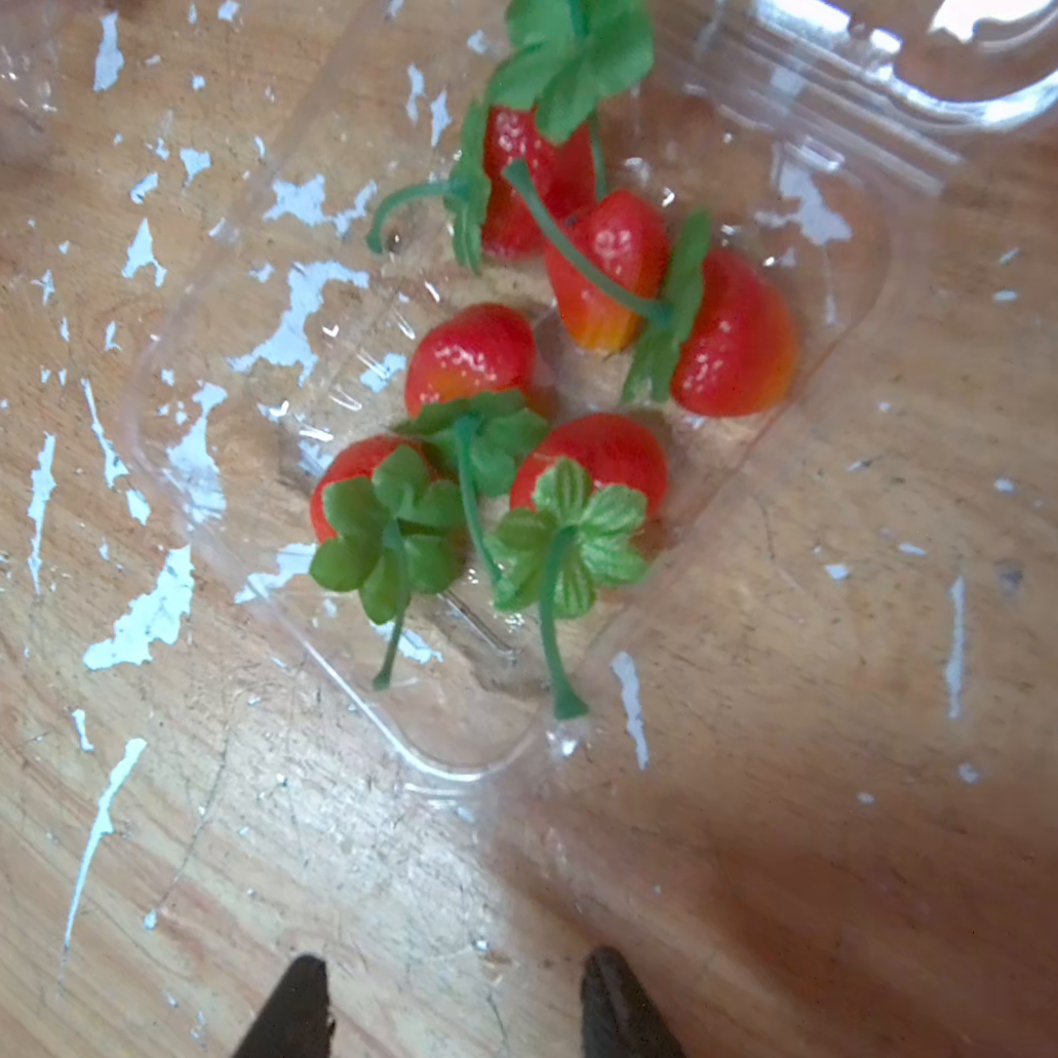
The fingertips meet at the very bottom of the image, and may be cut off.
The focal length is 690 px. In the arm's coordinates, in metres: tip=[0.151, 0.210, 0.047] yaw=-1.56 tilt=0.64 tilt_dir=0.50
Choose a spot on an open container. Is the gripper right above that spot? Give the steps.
Open container: at (456, 732)
Where the gripper would land: (528, 908)
Offset right in the image ≈ -0.015 m
Offset up in the image ≈ 0.030 m
Image right, in the arm's axes = (cos(yaw), sin(yaw)) = (cos(-1.56), sin(-1.56)) = (0.011, -1.000)
Image up, in the arm's axes = (-sin(yaw), cos(yaw)) = (1.000, 0.011)
Move = offset right × image right + offset up × image up = -0.015 × (0.011, -1.000) + 0.030 × (1.000, 0.011) = (0.030, 0.015) m
Target = tip + move = (0.151, 0.210) + (0.030, 0.015) = (0.181, 0.225) m
Length of the move = √(0.030² + 0.015²) = 0.034 m
Lined up (within 0.02 m)? 0.034 ≥ 0.02, so no
